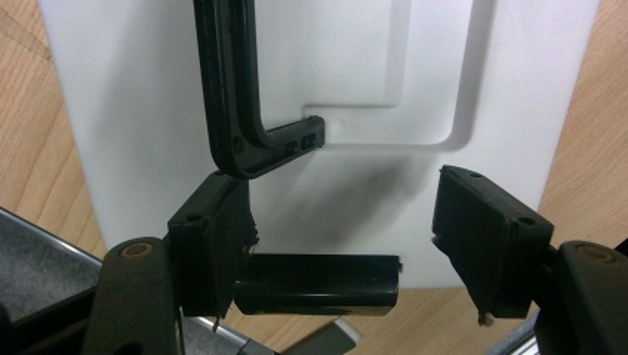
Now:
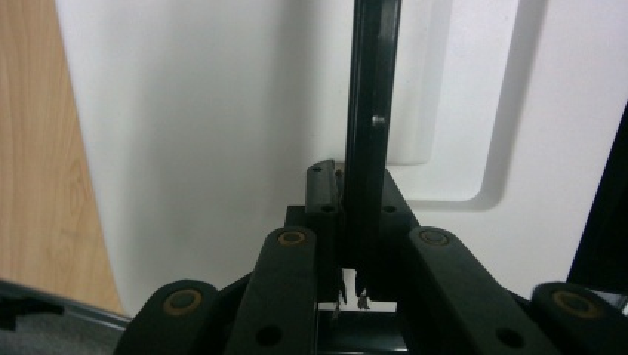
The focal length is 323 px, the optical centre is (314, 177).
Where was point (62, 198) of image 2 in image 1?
out of view
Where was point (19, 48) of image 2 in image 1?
out of view
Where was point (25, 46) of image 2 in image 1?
out of view
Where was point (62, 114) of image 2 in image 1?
out of view
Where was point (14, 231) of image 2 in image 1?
out of view
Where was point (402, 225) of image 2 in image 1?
on the gripper
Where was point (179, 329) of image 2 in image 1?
on the gripper
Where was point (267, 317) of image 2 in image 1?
on the gripper
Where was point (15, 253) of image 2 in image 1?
out of view
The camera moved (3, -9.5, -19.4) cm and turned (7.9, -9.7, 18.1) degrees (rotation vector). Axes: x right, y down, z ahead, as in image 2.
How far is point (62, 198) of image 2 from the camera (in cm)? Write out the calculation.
Match in image 1: out of view, so can't triangulate
Depth ≈ 34.1 cm
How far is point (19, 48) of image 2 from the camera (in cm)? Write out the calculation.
Match in image 1: out of view, so can't triangulate
Depth ≈ 30.4 cm
